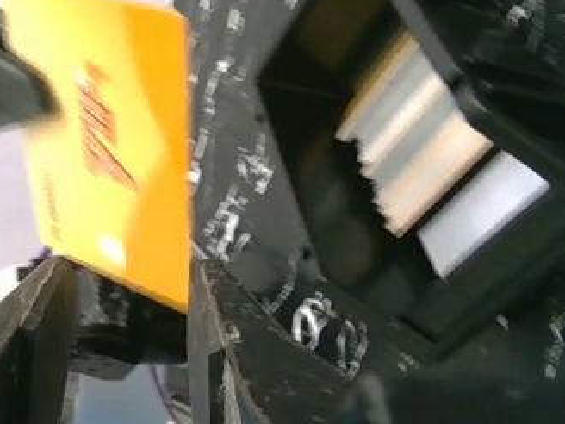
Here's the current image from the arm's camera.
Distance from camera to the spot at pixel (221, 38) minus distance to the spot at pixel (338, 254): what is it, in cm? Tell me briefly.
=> Something like 26.7 cm.
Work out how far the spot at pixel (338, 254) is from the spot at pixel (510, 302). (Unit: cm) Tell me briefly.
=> About 8.0 cm apart.
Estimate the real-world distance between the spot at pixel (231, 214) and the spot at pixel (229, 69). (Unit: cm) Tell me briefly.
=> Approximately 12.3 cm.
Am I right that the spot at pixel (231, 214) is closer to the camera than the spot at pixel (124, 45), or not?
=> No
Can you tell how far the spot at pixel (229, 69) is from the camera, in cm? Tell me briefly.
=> It's 61.9 cm away.
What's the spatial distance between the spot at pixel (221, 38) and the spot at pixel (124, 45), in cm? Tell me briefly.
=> Best guess: 48.6 cm.
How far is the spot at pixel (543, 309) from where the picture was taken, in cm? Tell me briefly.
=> I'd say 34.7 cm.
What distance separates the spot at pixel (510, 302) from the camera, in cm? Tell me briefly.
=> I'd say 33.2 cm.
